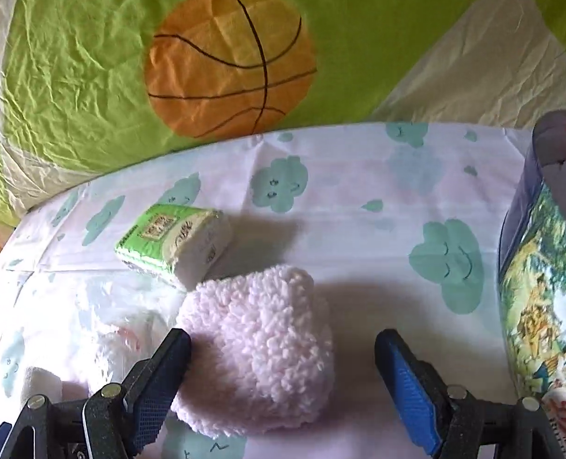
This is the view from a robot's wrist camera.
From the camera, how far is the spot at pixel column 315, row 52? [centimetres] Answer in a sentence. The depth is 19 centimetres.
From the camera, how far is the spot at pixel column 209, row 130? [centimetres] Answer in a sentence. The depth is 26 centimetres.
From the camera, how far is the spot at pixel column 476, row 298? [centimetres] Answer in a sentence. The depth is 12 centimetres.
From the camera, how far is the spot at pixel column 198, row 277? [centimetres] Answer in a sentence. The depth is 16 centimetres.
